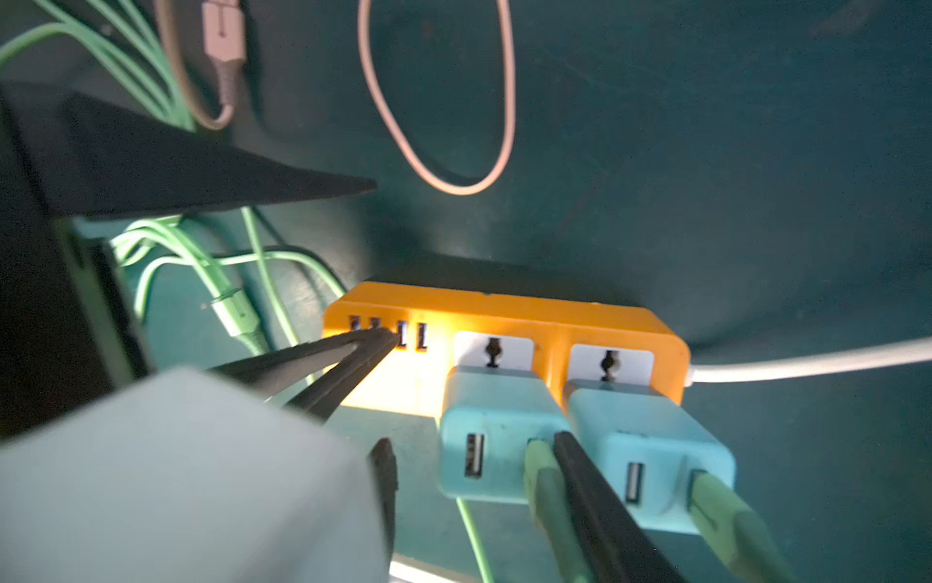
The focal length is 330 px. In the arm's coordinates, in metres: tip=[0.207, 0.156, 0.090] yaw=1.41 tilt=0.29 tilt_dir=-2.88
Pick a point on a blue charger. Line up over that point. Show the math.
Blue charger: at (483, 413)
Spot straight below the gripper: (469, 456)
Error right in the image ≈ 0.003 m
Error up in the image ≈ 0.012 m
Image right, in the arm's axes = (cos(yaw), sin(yaw)) = (cos(1.41), sin(1.41)) = (0.160, 0.987)
Image up, in the arm's axes = (-sin(yaw), cos(yaw)) = (-0.987, 0.160)
Move = error right × image right + error up × image up = 0.003 × (0.160, 0.987) + 0.012 × (-0.987, 0.160) = (-0.011, 0.005) m
Goal = tip + move = (0.207, 0.156) + (-0.011, 0.005) = (0.196, 0.161) m
Length of the move = √((-0.011)² + 0.005²) = 0.012 m
Lined up before moving (within 0.02 m)? 0.012 < 0.02, so yes
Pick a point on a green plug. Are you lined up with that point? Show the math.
Green plug: at (543, 484)
Spot straight below the gripper: (469, 456)
Error right in the image ≈ 0.019 m
Error up in the image ≈ 0.006 m (measured parallel to the ground, though from here the point appears below the landing spot)
Image right, in the arm's axes = (cos(yaw), sin(yaw)) = (cos(1.41), sin(1.41)) = (0.160, 0.987)
Image up, in the arm's axes = (-sin(yaw), cos(yaw)) = (-0.987, 0.160)
Move = error right × image right + error up × image up = 0.019 × (0.160, 0.987) + 0.006 × (-0.987, 0.160) = (-0.003, 0.020) m
Goal = tip + move = (0.207, 0.156) + (-0.003, 0.020) = (0.204, 0.176) m
Length of the move = √((-0.003)² + 0.020²) = 0.02022 m
Lined up (within 0.02 m)? 0.02022 ≥ 0.02, so no
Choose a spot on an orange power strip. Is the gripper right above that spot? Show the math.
Orange power strip: at (503, 309)
Spot straight below the gripper: (469, 456)
Error right in the image ≈ 0.009 m
Error up in the image ≈ 0.028 m
Image right, in the arm's axes = (cos(yaw), sin(yaw)) = (cos(1.41), sin(1.41)) = (0.160, 0.987)
Image up, in the arm's axes = (-sin(yaw), cos(yaw)) = (-0.987, 0.160)
Move = error right × image right + error up × image up = 0.009 × (0.160, 0.987) + 0.028 × (-0.987, 0.160) = (-0.026, 0.013) m
Goal = tip + move = (0.207, 0.156) + (-0.026, 0.013) = (0.181, 0.169) m
Length of the move = √((-0.026)² + 0.013²) = 0.029 m
Lined up (within 0.02 m)? 0.029 ≥ 0.02, so no
